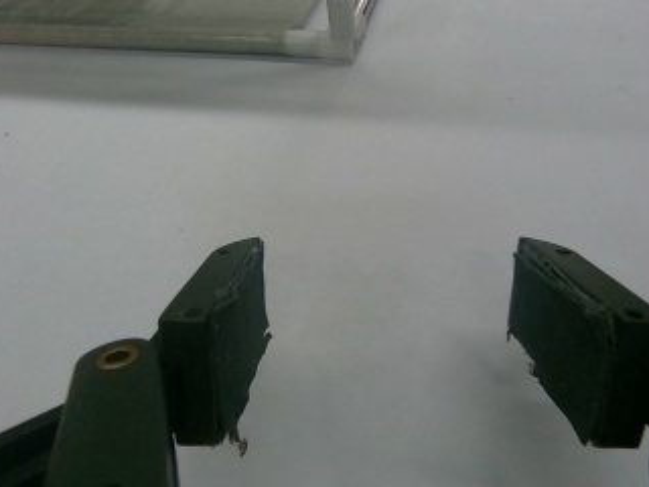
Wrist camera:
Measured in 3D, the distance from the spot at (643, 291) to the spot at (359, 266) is 8 cm.
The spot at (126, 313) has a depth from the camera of 14 cm.
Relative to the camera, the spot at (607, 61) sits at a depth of 19 cm.
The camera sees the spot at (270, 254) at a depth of 15 cm.
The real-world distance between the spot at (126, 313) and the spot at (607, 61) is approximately 22 cm.
